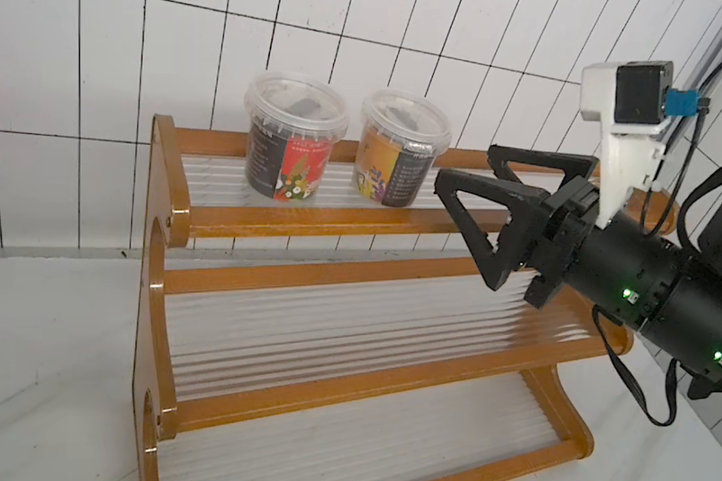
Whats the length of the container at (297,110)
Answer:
8.0 cm
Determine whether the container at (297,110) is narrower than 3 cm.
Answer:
no
